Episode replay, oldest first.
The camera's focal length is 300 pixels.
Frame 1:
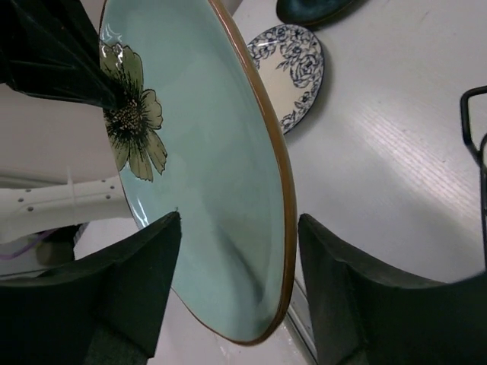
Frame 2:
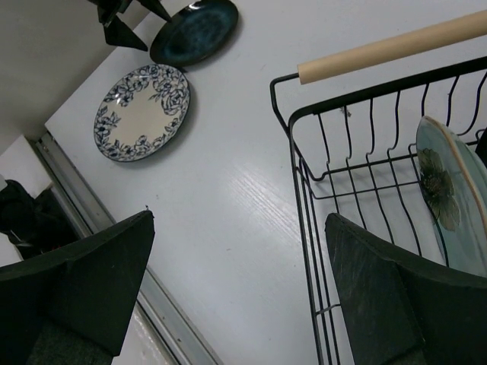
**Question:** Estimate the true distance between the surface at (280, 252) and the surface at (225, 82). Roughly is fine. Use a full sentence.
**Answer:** The estimated distance from the surface at (225, 82) to the surface at (280, 252) is 13 inches.

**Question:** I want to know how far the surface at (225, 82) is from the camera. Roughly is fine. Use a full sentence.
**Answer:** The surface at (225, 82) appears at a camera distance of 22 inches.

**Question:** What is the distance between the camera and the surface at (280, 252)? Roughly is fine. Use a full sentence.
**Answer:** In camera coordinates, the surface at (280, 252) has a depth of 16 inches.

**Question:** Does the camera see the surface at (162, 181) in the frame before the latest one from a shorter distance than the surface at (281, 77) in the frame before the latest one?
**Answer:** yes

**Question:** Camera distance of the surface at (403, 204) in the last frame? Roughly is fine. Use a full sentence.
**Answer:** The camera is separated from the surface at (403, 204) in the last frame by 15 inches.

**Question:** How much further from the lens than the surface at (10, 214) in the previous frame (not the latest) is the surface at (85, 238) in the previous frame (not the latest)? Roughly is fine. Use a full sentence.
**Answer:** The difference in camera distance, the surface at (85, 238) in the previous frame (not the latest) minus the surface at (10, 214) in the previous frame (not the latest), is 23 inches.

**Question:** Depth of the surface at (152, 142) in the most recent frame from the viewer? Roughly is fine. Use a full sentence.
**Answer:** The estimated depth of the surface at (152, 142) in the most recent frame from the camera is 22 inches.

